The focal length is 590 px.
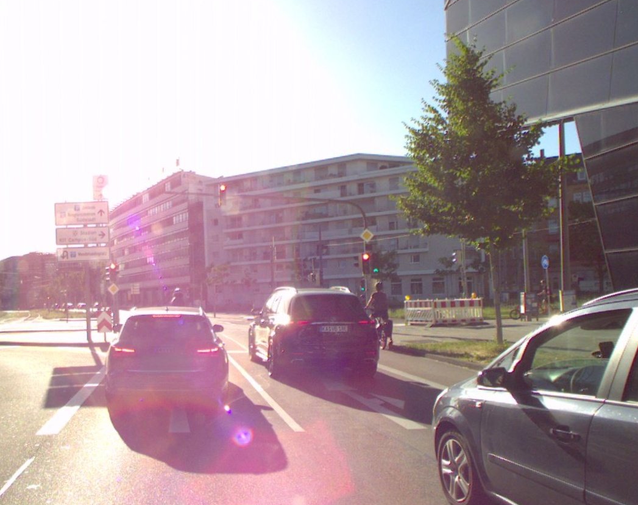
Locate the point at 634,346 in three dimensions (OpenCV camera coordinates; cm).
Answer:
(144, 46, 331)

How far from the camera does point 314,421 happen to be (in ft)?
24.7

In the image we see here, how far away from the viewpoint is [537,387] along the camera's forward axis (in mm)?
3988

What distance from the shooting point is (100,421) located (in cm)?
690

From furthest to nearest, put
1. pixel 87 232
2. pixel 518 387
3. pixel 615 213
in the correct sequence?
1. pixel 87 232
2. pixel 615 213
3. pixel 518 387

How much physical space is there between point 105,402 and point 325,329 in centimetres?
443

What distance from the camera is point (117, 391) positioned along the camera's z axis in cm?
794

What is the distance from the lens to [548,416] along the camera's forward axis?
3541 millimetres

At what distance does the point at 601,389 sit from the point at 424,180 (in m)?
12.5

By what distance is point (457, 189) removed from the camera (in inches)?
590

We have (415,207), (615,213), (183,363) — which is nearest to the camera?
(183,363)

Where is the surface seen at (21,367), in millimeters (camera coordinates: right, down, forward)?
(-7118, 2683, 12744)

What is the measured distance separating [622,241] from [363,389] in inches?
432

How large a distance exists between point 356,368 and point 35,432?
7.17m

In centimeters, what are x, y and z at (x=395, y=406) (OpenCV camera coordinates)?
(101, 226, 916)

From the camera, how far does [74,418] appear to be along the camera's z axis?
22.9 feet

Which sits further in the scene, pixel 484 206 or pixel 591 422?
pixel 484 206

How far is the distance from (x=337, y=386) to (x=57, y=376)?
560 centimetres

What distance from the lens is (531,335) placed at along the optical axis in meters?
4.12

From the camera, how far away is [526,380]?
13.6 feet

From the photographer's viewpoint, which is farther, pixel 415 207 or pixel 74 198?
pixel 74 198

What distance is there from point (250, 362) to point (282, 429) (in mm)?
7037

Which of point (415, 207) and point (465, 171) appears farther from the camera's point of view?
point (415, 207)
